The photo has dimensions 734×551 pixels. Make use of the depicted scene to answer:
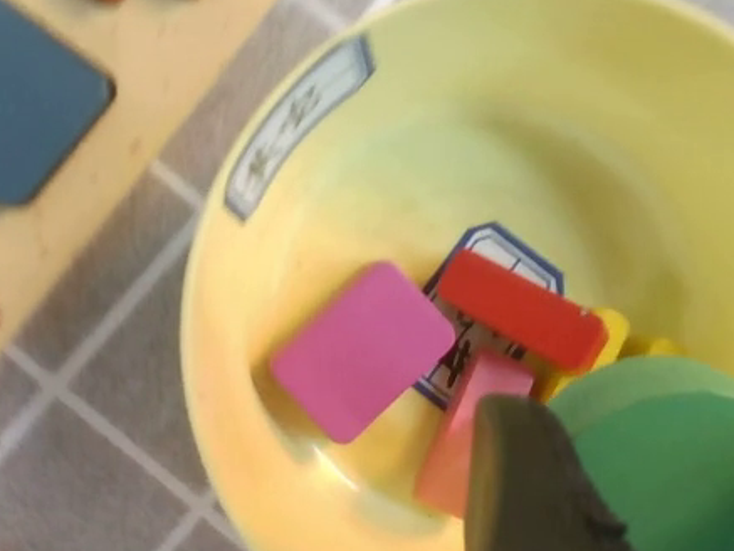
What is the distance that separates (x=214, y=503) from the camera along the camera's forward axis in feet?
0.686

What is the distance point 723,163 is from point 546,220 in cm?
3.6

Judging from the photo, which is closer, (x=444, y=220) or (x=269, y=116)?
(x=269, y=116)

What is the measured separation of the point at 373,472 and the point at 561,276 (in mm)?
57

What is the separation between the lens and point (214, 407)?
0.562 feet

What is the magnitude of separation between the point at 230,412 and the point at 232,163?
0.046 metres

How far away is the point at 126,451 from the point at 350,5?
10.4 centimetres

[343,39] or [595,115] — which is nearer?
[343,39]

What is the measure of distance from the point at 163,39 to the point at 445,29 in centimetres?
6.2

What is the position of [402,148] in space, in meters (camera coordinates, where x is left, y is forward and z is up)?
(-0.007, 0.215, 0.027)

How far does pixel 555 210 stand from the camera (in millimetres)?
219

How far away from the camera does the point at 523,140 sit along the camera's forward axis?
21.6cm

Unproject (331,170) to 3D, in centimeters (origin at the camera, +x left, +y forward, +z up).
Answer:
(0.7, 21.0, 2.2)

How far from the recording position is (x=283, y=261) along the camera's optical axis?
0.686ft

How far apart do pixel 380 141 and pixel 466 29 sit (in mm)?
35

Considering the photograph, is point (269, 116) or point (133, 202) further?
point (133, 202)

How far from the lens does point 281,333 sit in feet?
0.680

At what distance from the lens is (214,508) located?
20.9 cm

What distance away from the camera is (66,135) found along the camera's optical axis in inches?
7.88

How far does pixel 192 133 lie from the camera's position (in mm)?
212

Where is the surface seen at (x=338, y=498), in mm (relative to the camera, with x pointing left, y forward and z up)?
(6, 206, -45)
